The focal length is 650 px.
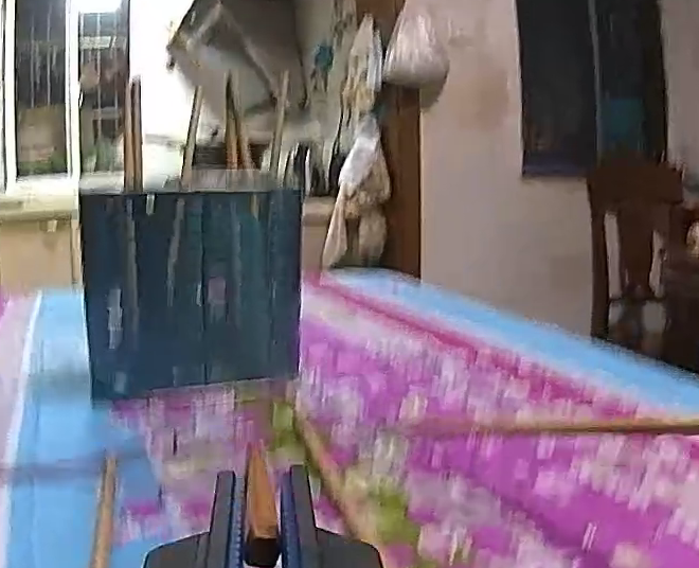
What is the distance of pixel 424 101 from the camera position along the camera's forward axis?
5.639ft

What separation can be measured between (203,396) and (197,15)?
8.578ft

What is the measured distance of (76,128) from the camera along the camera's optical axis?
3475mm

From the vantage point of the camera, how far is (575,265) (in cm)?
203.4

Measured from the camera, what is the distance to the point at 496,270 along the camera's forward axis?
6.209 ft

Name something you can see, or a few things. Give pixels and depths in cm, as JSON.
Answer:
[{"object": "dark blue slotted utensil holder", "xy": [192, 293], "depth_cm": 39.7}, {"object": "brown wooden chopstick", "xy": [257, 508], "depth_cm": 11.3}, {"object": "wooden chair", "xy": [629, 241], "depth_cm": 203.5}]

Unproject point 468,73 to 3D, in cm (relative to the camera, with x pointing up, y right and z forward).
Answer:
(59.4, 34.9, 177.1)

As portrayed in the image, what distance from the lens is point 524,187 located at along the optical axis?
190.2cm

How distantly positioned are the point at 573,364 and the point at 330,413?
0.721 feet

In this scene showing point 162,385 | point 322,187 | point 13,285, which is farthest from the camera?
point 13,285

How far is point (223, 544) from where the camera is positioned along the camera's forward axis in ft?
0.305

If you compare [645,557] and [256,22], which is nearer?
[645,557]

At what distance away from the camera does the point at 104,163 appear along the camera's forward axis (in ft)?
11.727

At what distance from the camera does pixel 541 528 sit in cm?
25.8

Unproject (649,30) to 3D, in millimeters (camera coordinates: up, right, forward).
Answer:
(976, 1187, 2206)

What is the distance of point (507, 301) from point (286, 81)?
119.5 cm

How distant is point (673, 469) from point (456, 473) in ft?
0.396
